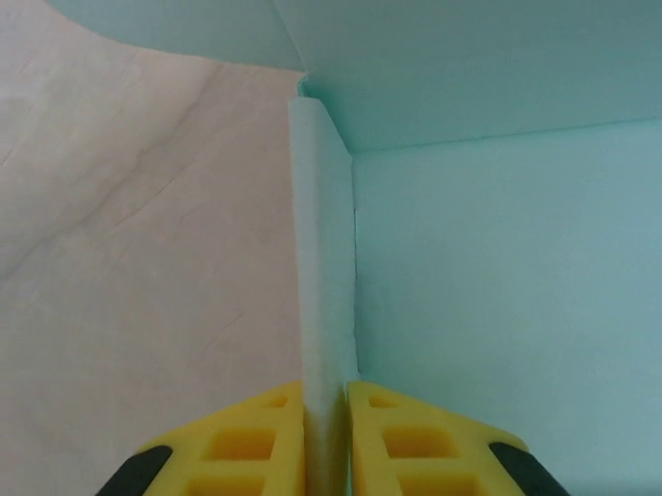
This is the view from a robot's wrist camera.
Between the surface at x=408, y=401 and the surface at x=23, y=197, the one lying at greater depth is the surface at x=23, y=197.
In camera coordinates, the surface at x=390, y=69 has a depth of 8.1 centimeters.
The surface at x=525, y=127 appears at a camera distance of 10.4 centimeters.
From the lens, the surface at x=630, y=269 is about 9.8 centimeters away.
